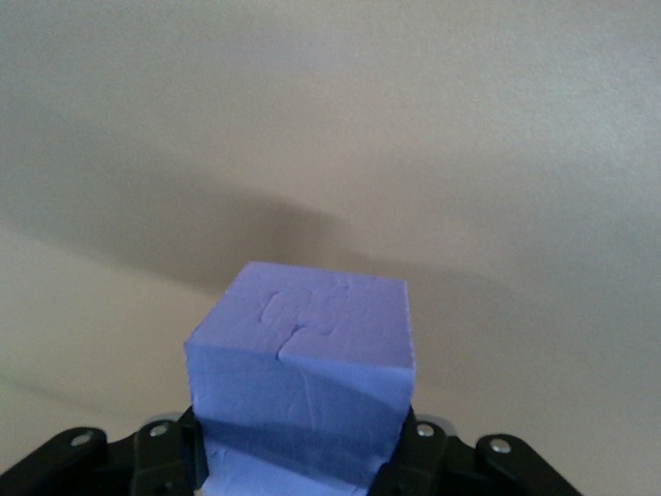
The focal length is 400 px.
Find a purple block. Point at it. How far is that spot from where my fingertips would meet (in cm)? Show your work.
Where the fingertips would meet: at (308, 403), depth: about 16.4 cm
Purple block: at (302, 364), depth: about 10.1 cm
Forward = object depth - fingertip depth = 10.1 - 16.4 = -6.3 cm
Right of the fingertips: about 0.2 cm
Down from the fingertips: about -3.4 cm
Distance = sqrt(forward^2 + right^2 + down^2) = sqrt((-6.3)^2 + 0.2^2 + (-3.4)^2) = 7.2 cm
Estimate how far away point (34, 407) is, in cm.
30.7
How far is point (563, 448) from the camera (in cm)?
27.4
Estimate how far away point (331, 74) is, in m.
0.188
